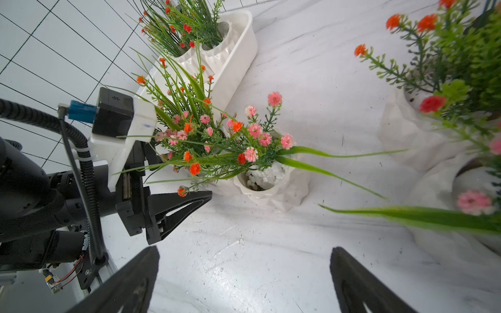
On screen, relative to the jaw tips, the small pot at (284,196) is higher.
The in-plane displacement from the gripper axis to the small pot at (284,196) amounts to 4.6 cm to the right and 4.0 cm down.
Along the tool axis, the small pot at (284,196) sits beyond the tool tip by 9.9 cm.
